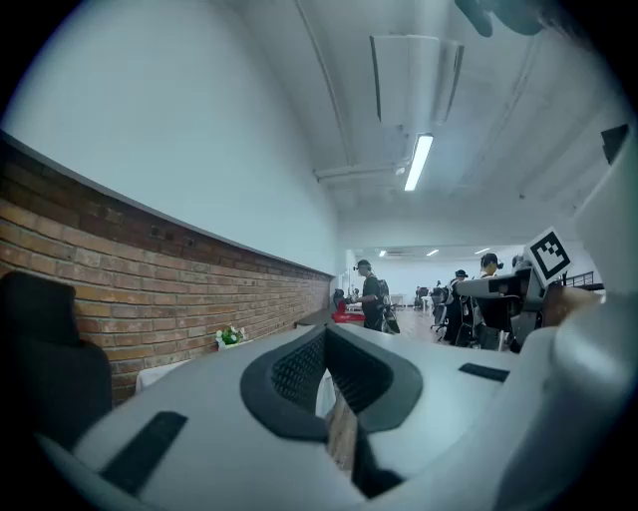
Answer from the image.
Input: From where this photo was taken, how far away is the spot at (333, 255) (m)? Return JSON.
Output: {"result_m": 3.233}
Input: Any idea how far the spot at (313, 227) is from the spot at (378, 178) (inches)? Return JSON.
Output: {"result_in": 62.5}
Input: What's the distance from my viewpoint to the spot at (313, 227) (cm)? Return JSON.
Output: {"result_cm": 202.6}
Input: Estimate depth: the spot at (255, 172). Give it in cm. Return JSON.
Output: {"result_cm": 91.9}
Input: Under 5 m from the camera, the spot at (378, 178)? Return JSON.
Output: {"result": true}
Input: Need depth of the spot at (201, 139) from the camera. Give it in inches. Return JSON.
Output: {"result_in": 20.0}
